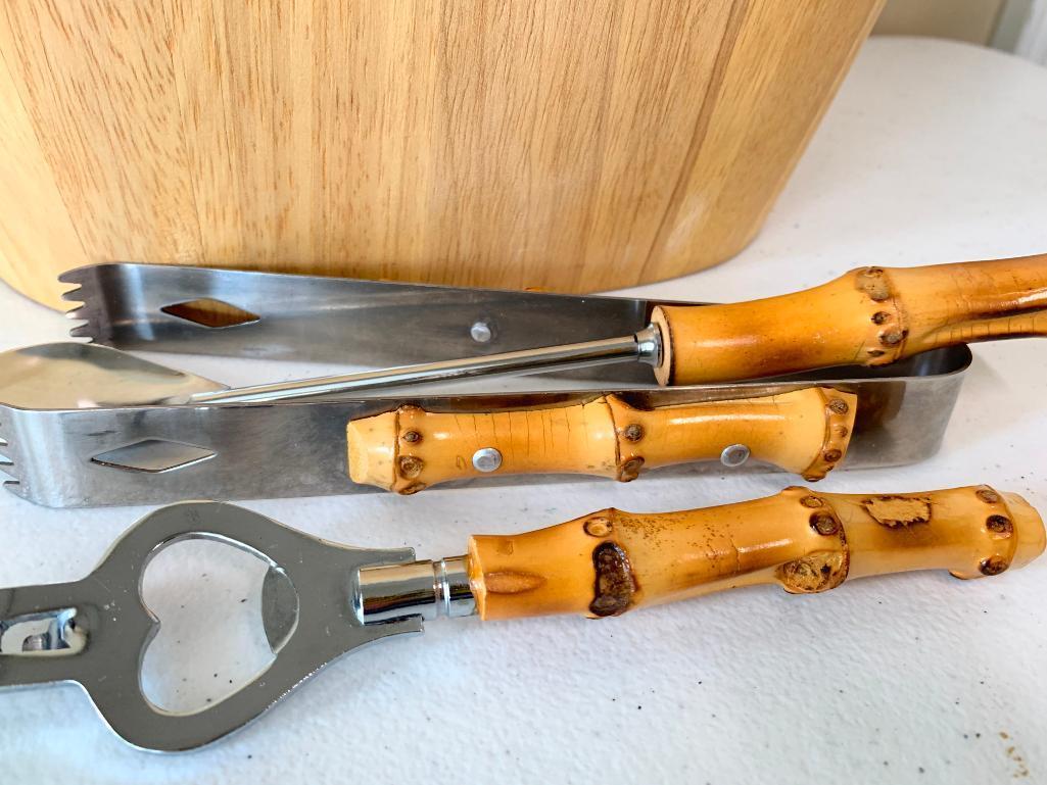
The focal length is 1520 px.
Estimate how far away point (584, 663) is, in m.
0.25
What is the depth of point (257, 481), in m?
0.27
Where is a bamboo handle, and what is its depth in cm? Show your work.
Location: (601, 438)
Endpoints: (349, 450), (852, 425)
Size in pixels = √((852 − 349)² + (450 − 425)²) = 504 px
Physical size ≈ 8.7 cm
Depth = focal length × physical size / size in pixels = 1520 × 8.7 / 504 = 26.2 cm
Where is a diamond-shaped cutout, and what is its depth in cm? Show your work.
Location: (153, 456)
Endpoints: (91, 458), (213, 453)
Size in pixels = √((213 − 91)² + (458 − 453)²) = 122 px
Physical size ≈ 2.1 cm
Depth = focal length × physical size / size in pixels = 1520 × 2.1 / 122 = 26.2 cm
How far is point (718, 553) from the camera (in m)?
0.24
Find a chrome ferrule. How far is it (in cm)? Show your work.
Location: (415, 590)
Endpoints: (357, 595), (468, 585)
Size in pixels = √((468 − 357)² + (595 − 585)²) = 111 px
Physical size ≈ 1.8 cm
Depth = focal length × physical size / size in pixels = 1520 × 1.8 / 111 = 24.6 cm
